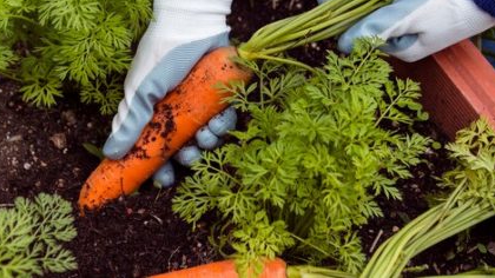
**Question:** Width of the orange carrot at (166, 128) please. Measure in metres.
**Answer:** It's about 0.04 metres across.

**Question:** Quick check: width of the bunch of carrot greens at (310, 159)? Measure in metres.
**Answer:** I'd say 0.22 metres.

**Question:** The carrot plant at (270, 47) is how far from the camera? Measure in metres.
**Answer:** Depth: 1.21 metres.

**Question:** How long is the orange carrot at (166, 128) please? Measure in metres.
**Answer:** I'd put the orange carrot at (166, 128) at 0.22 metres.

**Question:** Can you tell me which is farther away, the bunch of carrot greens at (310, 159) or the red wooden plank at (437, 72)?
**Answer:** The red wooden plank, by depth.

